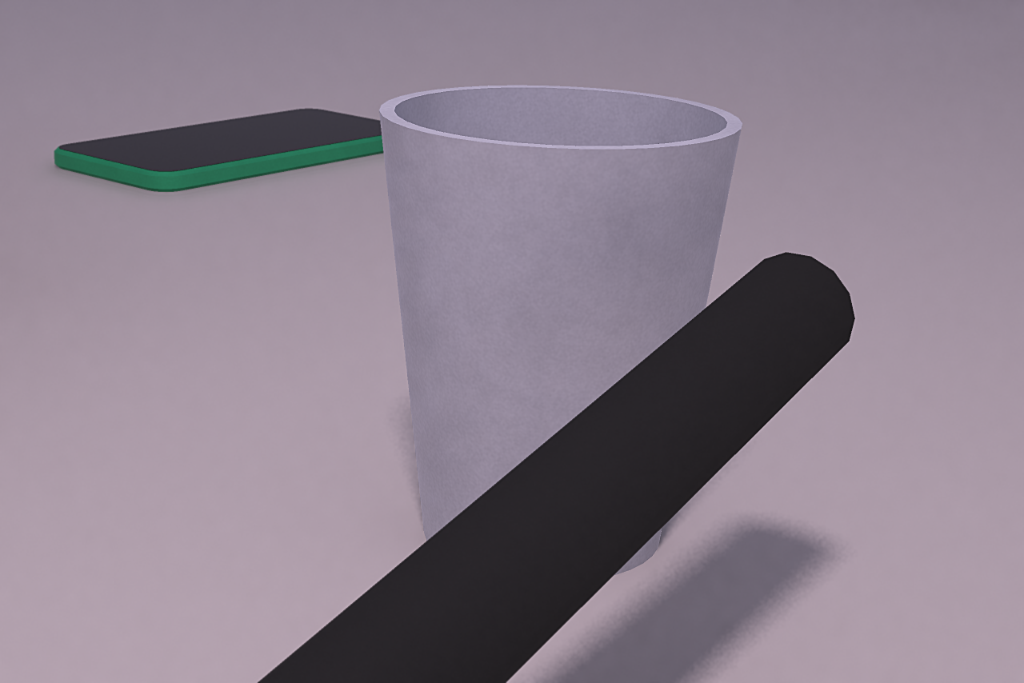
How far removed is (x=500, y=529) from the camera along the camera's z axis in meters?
0.242

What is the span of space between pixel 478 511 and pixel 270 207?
44.0cm

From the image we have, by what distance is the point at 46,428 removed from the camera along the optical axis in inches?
17.09

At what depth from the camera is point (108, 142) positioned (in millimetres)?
738

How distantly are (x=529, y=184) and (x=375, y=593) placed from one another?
115 mm

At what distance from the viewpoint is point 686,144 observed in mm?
330

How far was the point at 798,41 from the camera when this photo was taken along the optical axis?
3.970 feet

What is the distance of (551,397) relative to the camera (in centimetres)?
34.2

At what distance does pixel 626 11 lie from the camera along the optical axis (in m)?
1.343

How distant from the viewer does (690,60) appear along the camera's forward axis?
43.29 inches

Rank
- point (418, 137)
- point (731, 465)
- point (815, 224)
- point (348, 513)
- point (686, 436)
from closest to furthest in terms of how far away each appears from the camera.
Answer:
point (686, 436) < point (418, 137) < point (348, 513) < point (731, 465) < point (815, 224)

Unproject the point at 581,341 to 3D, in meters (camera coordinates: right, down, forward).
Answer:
(0.013, 0.000, 0.338)

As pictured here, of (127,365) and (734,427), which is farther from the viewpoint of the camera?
(127,365)

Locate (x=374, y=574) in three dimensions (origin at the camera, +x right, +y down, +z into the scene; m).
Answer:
(-0.028, 0.048, 0.360)

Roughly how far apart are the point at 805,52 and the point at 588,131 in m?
0.799

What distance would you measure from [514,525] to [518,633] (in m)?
0.016

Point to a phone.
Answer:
[224,149]

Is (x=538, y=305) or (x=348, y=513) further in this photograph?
(x=348, y=513)
